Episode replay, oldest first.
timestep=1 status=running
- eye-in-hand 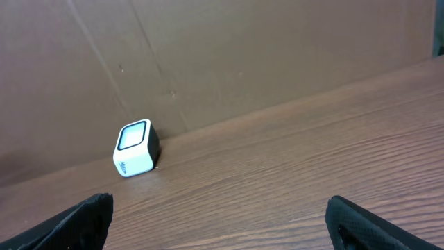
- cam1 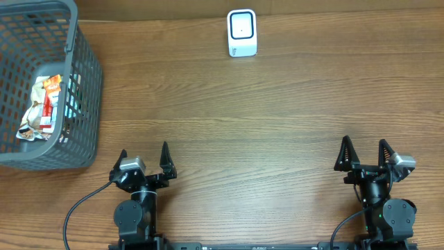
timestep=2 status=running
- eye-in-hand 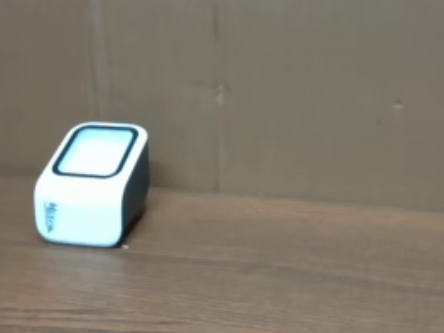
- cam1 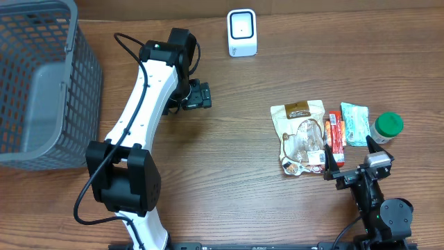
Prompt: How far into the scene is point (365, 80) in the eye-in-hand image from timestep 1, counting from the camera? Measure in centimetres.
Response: 57.5 centimeters.

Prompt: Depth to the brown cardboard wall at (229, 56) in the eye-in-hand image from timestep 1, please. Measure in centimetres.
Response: 56.6 centimeters.

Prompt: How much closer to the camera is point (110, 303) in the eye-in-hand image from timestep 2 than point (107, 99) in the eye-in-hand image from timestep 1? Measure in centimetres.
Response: 18.5 centimeters.

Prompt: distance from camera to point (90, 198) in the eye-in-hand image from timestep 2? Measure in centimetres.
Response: 51.2 centimeters.

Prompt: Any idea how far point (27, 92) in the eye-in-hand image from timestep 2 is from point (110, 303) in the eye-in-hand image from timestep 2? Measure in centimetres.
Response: 33.4 centimeters.

